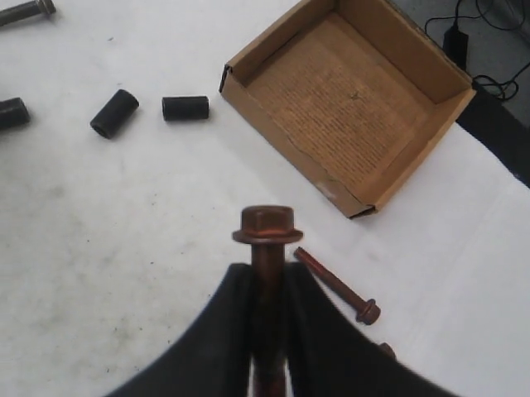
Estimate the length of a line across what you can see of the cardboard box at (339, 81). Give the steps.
Real size ≈ 15.4 cm
Opposite edges: (277, 21), (421, 159)
Size in pixels = √((421 - 277)² + (159 - 21)²) = 199 px
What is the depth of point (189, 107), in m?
0.305
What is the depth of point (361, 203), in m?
0.293
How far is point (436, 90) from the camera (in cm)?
36.9
